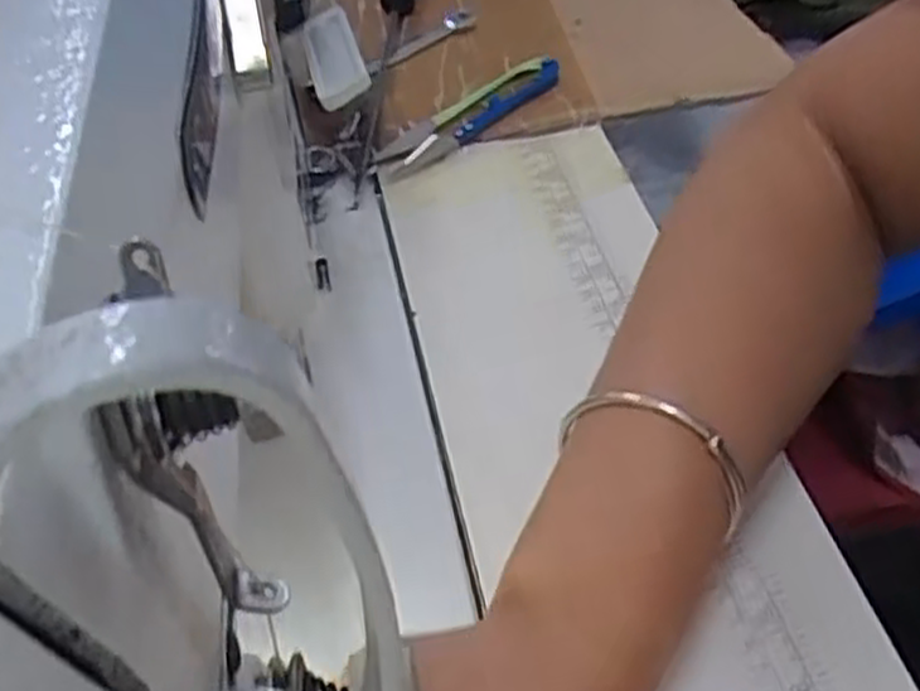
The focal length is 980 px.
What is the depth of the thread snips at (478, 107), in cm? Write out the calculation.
Edges: (378, 168), (558, 62)
Physical span ≈ 11.5 cm
Span in the image = √((558 − 378)² + (168 − 62)²) = 209 px
Distance = focal length × physical span ÷ span in the image = 980 × 11.5 ÷ 209 = 53.9 cm
